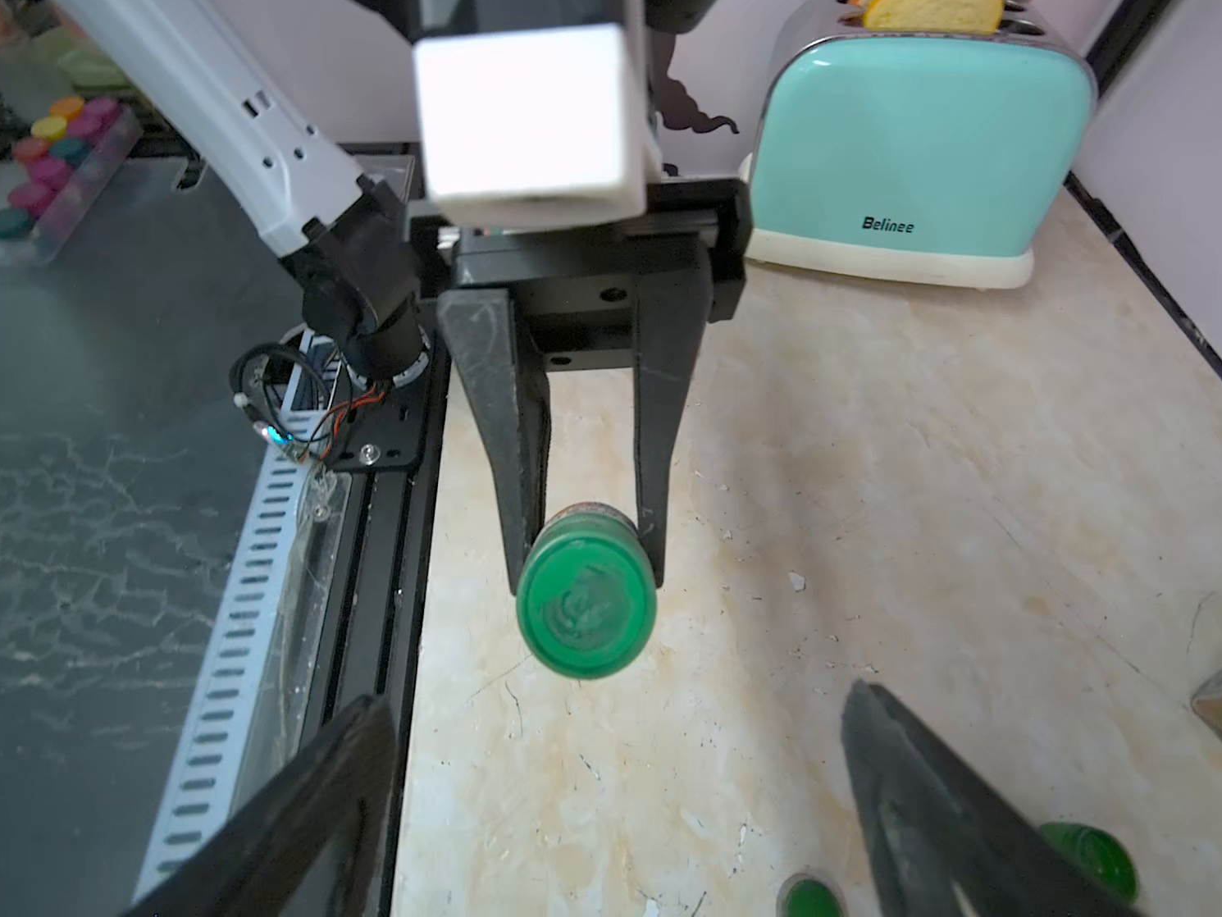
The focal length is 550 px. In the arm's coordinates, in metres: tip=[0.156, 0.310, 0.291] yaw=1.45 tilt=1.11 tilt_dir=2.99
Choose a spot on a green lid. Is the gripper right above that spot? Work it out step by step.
Green lid: pixel (588, 586)
Going straight down, the gripper lands at: (581, 810)
Offset right in the picture: about -0.006 m
Offset up in the picture: about 0.030 m
Picture right, in the arm's axes = (cos(yaw), sin(yaw)) = (cos(1.45), sin(1.45)) = (0.121, 0.993)
Picture up, in the arm's axes = (-sin(yaw), cos(yaw)) = (-0.993, 0.121)
Move = offset right * picture right + offset up * picture up = -0.006 * (0.121, 0.993) + 0.030 * (-0.993, 0.121) = (-0.031, -0.002) m
Goal = tip + move = (0.156, 0.310) + (-0.031, -0.002) = (0.125, 0.308) m
Length of the move = sqrt((-0.031)^2 + (-0.002)^2) = 0.031 m
Lined up (within 0.02 m)? 0.031 >= 0.02, so no
